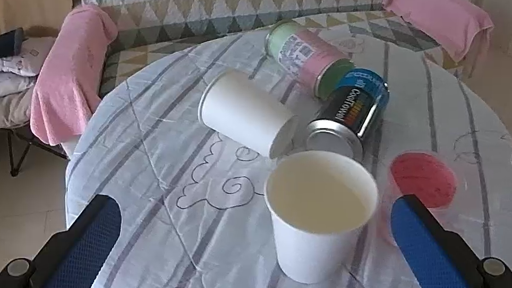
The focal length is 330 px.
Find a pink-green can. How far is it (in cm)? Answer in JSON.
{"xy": [318, 66], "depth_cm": 38.2}
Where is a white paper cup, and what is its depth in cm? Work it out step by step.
Position in the image: (235, 109)
Opposite edges: (235, 140), (262, 90)
Span in pixels = sqrt((262 - 235)^2 + (140 - 90)^2) = 57 px
Actual span ≈ 5.8 cm
Distance from the camera = focal length * actual span / span in pixels = 330 * 5.8 / 57 = 33.6 cm
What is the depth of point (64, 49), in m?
0.892
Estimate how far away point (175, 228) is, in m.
0.270
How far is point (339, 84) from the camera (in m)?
0.358
